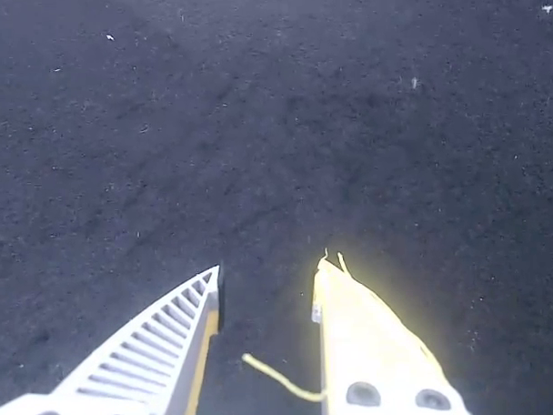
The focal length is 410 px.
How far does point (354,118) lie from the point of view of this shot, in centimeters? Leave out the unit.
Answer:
26.1
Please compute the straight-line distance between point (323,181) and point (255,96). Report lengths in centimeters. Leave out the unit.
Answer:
7.7
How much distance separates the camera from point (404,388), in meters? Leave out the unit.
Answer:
0.078
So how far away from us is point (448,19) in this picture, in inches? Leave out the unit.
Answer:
12.5
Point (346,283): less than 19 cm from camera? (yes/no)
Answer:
yes
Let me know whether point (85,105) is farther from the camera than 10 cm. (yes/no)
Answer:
yes
